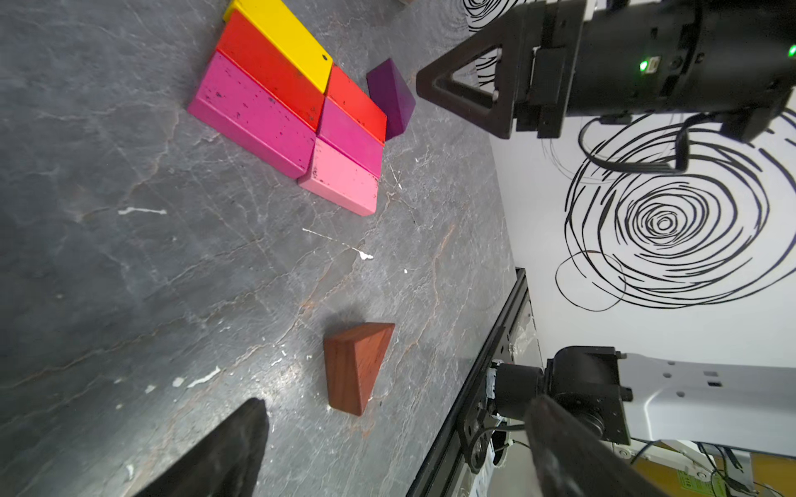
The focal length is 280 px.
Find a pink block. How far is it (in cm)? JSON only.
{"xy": [233, 104], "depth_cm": 13.7}
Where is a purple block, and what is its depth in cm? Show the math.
Pixel: (391, 94)
Edge pixels: (379, 64), (404, 131)
Apparent size = √((404 - 379)² + (131 - 64)²) = 72 px
True size ≈ 5.9 cm
Depth = focal length × true size / apparent size = 280 × 5.9 / 72 = 22.9 cm
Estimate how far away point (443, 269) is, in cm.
32.6
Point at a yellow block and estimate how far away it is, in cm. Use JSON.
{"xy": [272, 18], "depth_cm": 16.0}
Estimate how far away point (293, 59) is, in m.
0.169
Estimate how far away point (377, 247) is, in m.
0.236
